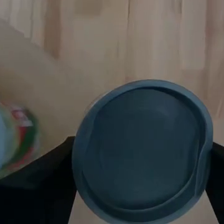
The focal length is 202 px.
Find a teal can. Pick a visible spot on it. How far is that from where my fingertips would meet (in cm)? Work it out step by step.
Where the fingertips would meet: at (144, 149), depth: about 11.0 cm
Teal can: at (142, 149), depth: about 9.2 cm
Ahead = object depth - fingertip depth = 9.2 - 11.0 = -1.8 cm
Right of the fingertips: about -0.2 cm
Down from the fingertips: about -0.3 cm
Total distance = sqrt(ahead^2 + right^2 + down^2) = sqrt((-1.8)^2 + (-0.2)^2 + (-0.3)^2) = 1.8 cm
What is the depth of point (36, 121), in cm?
17.8
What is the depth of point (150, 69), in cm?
33.5
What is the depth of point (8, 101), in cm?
18.0
